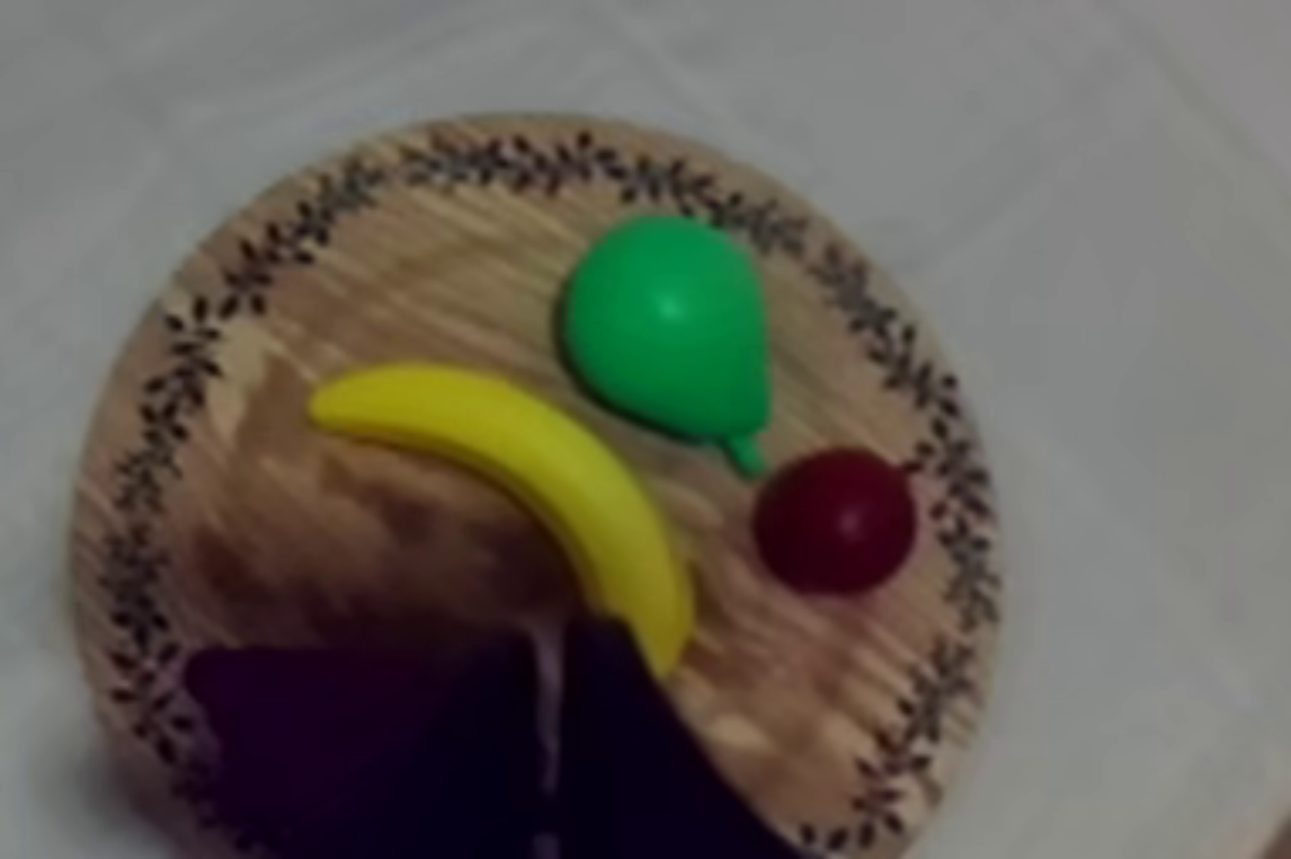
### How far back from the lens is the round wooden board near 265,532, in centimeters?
Roughly 40.9 centimeters from the viewpoint.

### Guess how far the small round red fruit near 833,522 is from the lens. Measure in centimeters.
That's 40.0 centimeters.

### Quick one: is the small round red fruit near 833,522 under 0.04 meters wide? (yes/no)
No

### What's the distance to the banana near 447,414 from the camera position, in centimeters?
I'd estimate 40.4 centimeters.

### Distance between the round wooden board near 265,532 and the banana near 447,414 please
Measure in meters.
It comes to 0.071 meters.

